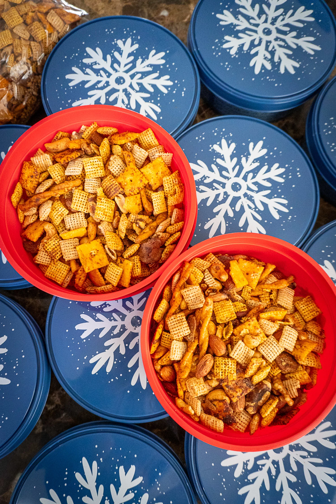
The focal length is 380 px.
Q: What is the distance between the camera and the blue canister at pixel (x=124, y=71) in cm? No need to be exact. Leave out the unit.
A: 43
Q: I want to know how far the pretzel stick at pixel (x=204, y=326) is from the camera. [cm] No need to be exact. Leave out the unit.
A: 30
Q: Between pixel (x=280, y=286) and pixel (x=258, y=32), which is nearer the lens?
A: pixel (x=280, y=286)
Q: Estimate the distance that separates pixel (x=280, y=286) and the pretzel stick at pixel (x=204, y=326). [cm] No need to be exact. Leave out the unit.
A: 8
Q: How much is the distance from the blue canister at pixel (x=124, y=71) to pixel (x=258, y=32) in cm? No need to be exact. Leave out the unit.
A: 16
